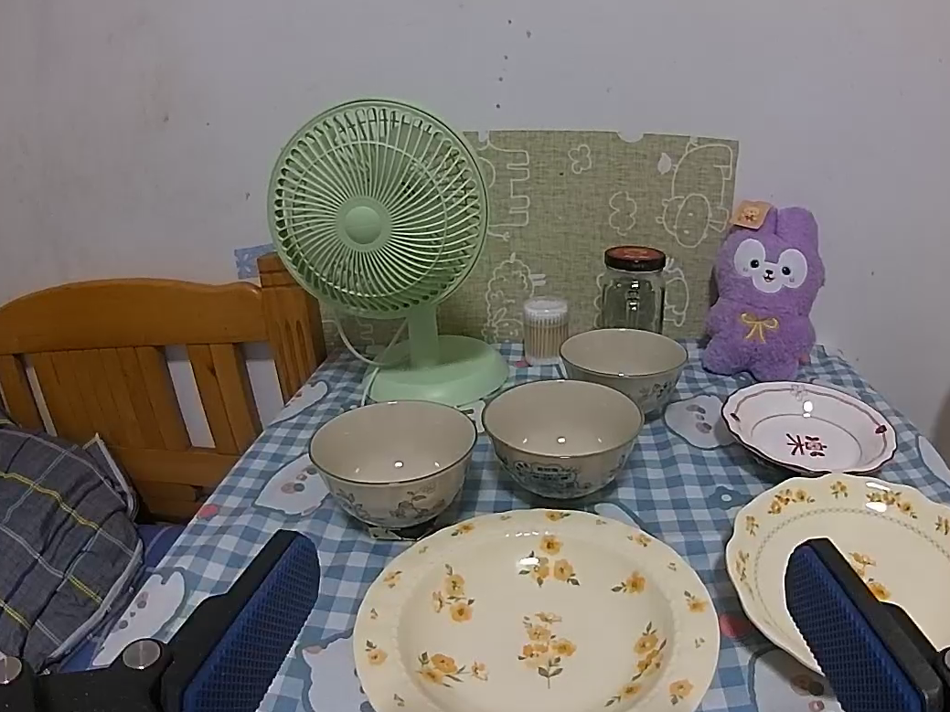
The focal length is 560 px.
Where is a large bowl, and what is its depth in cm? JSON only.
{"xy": [562, 438], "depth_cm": 48.1}
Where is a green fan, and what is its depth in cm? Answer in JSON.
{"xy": [379, 203], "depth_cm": 46.3}
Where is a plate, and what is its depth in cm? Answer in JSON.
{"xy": [527, 644], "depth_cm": 31.2}
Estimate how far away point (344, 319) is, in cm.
75.2
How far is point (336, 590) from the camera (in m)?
0.352
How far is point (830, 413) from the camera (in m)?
0.546
